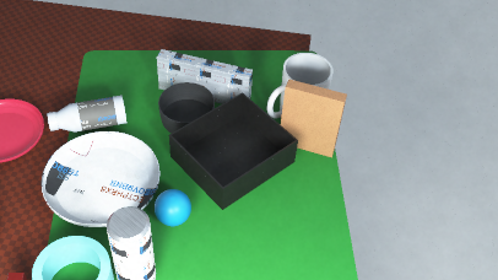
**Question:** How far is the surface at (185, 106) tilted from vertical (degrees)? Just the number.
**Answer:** 89

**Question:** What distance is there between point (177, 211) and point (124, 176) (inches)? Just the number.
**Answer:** 5.2

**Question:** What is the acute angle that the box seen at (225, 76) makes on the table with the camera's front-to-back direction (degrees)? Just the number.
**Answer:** 77

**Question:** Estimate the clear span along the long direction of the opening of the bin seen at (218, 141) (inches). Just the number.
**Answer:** 5.6

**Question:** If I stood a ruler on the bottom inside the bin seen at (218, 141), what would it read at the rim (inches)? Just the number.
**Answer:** 2.0

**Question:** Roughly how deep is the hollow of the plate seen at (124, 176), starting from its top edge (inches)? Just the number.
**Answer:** 0.8

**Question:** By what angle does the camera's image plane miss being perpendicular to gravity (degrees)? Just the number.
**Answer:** 41

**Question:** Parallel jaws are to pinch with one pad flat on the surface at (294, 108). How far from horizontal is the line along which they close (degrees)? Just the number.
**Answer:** 0

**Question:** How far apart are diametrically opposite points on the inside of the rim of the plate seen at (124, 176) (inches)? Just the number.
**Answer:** 6.9

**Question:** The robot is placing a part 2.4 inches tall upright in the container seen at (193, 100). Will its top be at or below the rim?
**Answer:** no

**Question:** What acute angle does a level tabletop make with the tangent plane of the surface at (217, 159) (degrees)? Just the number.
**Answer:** 0

